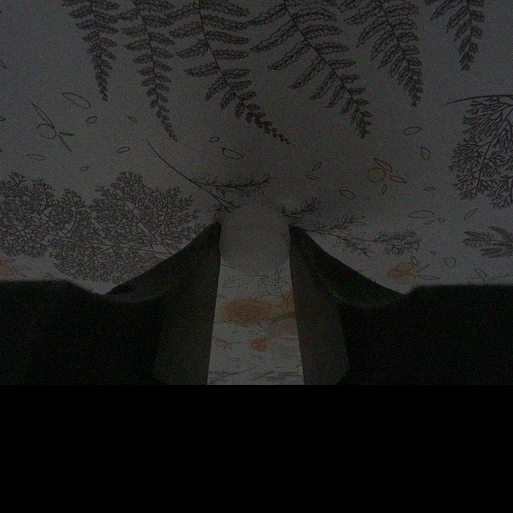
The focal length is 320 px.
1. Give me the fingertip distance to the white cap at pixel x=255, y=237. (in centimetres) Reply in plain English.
About 1.5 cm.
